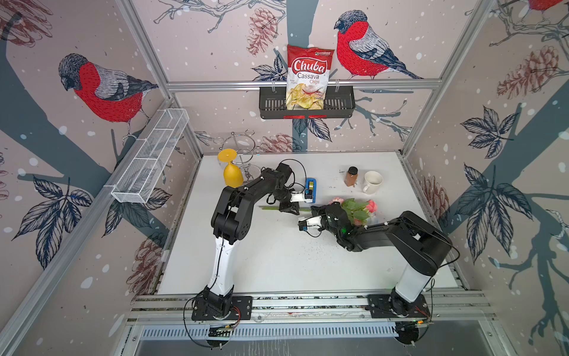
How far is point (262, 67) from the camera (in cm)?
92.5
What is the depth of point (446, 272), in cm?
82.7
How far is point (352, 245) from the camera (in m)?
0.691
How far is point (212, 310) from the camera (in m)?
0.686
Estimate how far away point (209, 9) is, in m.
0.763
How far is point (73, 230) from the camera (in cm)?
55.3
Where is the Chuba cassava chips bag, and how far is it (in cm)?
(307, 69), 84.4 cm
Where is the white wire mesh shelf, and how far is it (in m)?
(136, 182), 0.717 m
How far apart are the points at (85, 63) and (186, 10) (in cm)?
37.2
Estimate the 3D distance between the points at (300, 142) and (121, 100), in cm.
81.0
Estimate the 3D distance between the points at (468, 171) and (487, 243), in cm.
26.1
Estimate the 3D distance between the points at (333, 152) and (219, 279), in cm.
90.2
